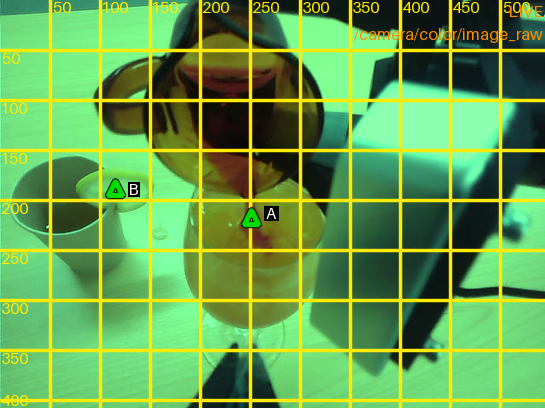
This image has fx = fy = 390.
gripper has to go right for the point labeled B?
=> no
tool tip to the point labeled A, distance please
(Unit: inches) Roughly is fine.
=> That's about 4 inches.
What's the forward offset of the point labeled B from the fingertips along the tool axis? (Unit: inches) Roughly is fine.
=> 8 inches ahead.
